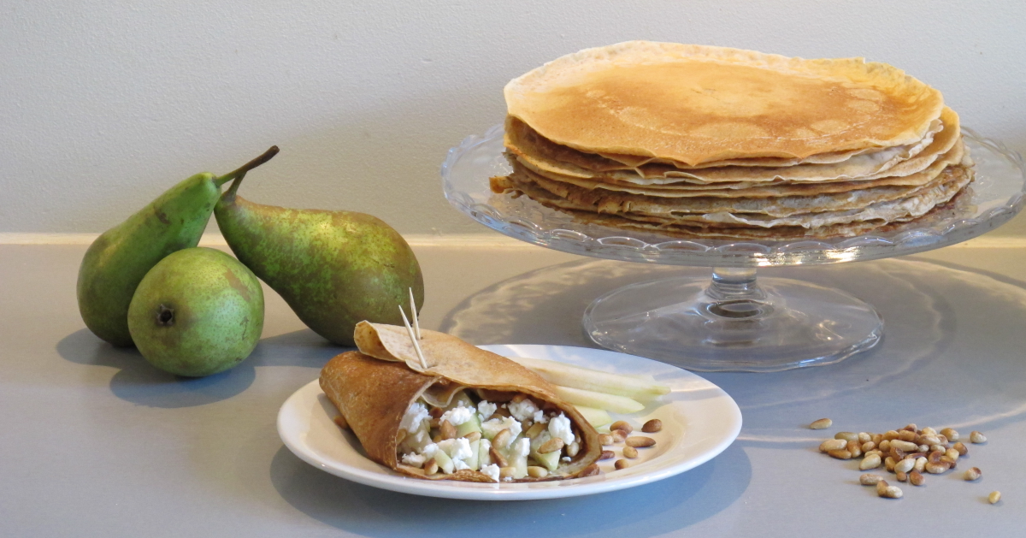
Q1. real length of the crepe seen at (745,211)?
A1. 21.6 cm.

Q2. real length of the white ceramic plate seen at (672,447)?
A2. 18.2 cm.

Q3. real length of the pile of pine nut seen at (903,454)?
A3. 7.7 cm.

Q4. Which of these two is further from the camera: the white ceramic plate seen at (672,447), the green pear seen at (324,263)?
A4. The more distant is the green pear.

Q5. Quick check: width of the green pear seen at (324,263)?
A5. Looks like 5.7 cm.

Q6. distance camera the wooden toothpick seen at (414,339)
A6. Depth: 61.7 cm.

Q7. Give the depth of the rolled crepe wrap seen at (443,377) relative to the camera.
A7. It's 60.7 cm away.

